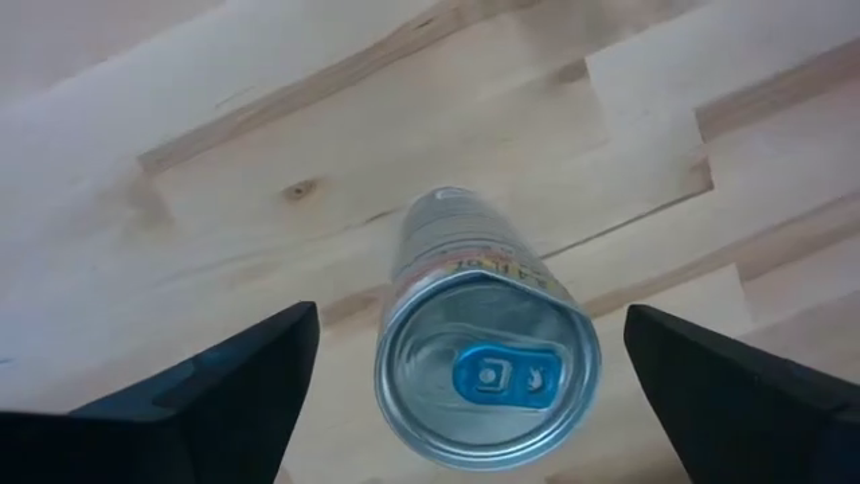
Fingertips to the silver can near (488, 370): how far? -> About 14mm.
